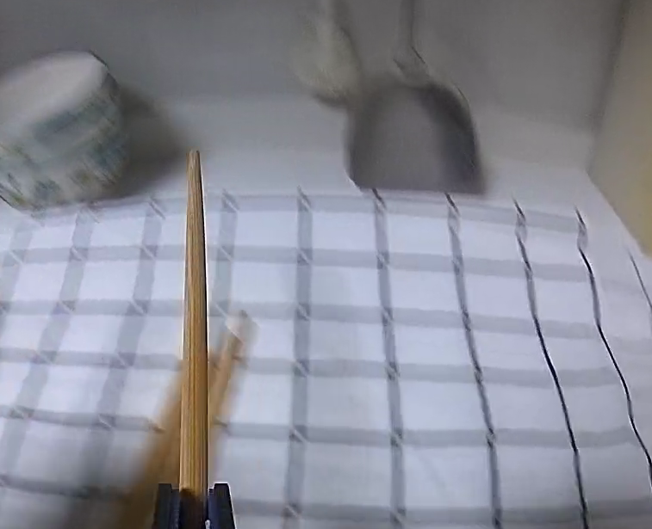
### Which is further off, pixel (272, 95) or pixel (24, 412)?
Pixel (272, 95)

### nearer the camera? pixel (403, 292) or pixel (118, 414)
Pixel (118, 414)

### Report the depth value at pixel (109, 469).
21.6 cm

### What's the camera's distance to pixel (137, 438)?
23.0 cm

### Depth reading at pixel (238, 491)?
21.3 cm

